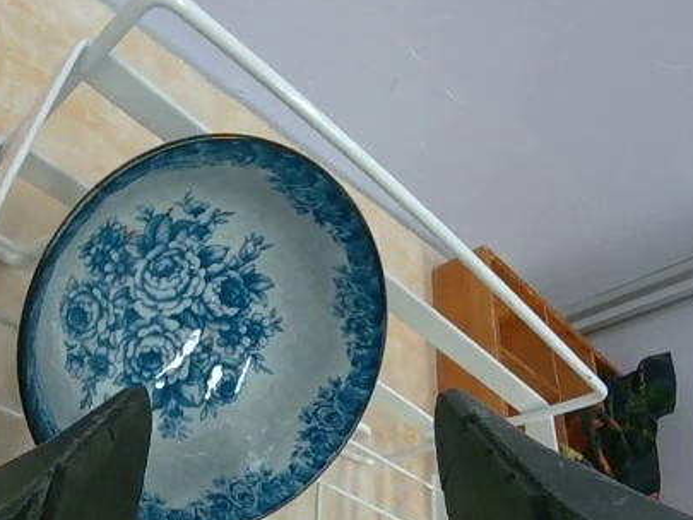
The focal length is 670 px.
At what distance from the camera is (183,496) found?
0.195m

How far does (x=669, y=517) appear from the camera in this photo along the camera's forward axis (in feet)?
0.266

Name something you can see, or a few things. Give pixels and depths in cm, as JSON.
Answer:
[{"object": "dish rack", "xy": [286, 93], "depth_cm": 19.0}]

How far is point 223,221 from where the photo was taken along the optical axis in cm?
22.2

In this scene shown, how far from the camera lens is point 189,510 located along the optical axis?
0.627 feet

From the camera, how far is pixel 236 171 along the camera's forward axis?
20.6 centimetres

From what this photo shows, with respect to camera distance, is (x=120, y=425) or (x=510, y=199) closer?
(x=120, y=425)

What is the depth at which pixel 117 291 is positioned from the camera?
0.210 m

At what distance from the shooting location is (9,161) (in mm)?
154

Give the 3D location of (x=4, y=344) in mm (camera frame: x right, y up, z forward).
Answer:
(-129, -32, 240)

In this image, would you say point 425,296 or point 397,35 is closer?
point 397,35

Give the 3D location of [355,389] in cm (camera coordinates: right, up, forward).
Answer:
(0.3, -4.4, 22.5)

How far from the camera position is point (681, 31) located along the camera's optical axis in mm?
457

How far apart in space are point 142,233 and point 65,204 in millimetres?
104

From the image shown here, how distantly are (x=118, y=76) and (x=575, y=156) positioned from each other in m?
0.422

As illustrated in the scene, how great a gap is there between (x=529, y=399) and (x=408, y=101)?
0.808 ft

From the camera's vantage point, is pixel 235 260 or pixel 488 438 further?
pixel 235 260

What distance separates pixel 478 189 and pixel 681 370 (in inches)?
10.69
